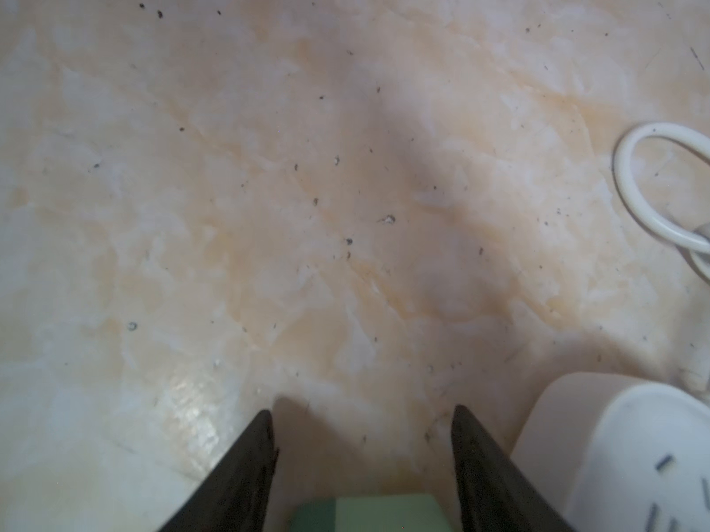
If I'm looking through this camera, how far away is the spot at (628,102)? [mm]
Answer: 145 mm
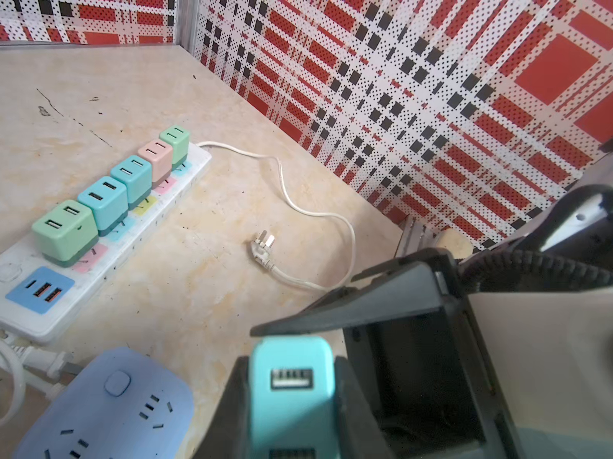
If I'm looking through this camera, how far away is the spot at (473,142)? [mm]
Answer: 524 mm
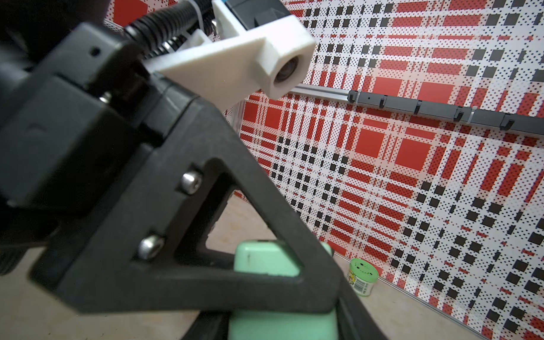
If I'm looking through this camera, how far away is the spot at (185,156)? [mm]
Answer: 62 mm
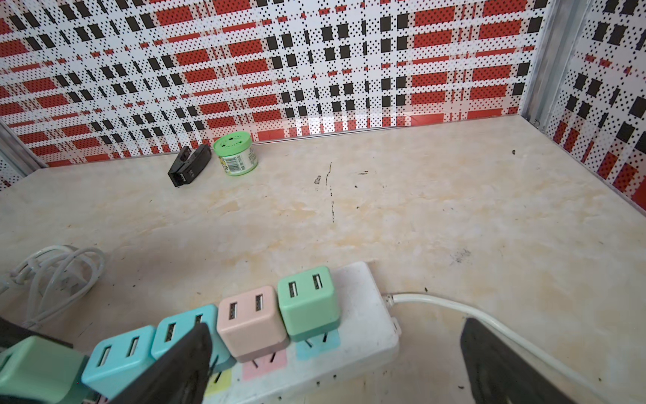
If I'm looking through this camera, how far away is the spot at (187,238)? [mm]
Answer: 365 mm
